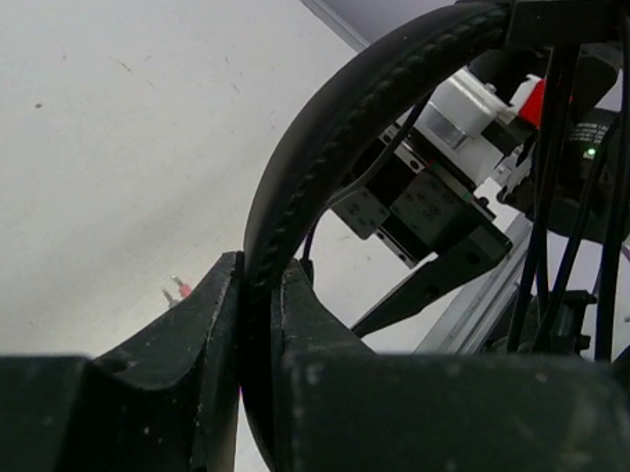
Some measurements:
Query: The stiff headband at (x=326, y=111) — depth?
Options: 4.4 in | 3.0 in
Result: 4.4 in
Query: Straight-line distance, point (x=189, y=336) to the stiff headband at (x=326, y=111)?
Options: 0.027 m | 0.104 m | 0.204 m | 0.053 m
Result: 0.053 m
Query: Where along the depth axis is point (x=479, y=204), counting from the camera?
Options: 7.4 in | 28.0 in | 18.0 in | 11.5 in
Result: 11.5 in
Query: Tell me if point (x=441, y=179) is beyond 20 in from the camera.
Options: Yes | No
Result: No
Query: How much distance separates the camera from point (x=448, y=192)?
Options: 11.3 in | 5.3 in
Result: 11.3 in
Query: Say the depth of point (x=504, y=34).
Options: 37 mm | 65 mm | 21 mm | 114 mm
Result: 114 mm
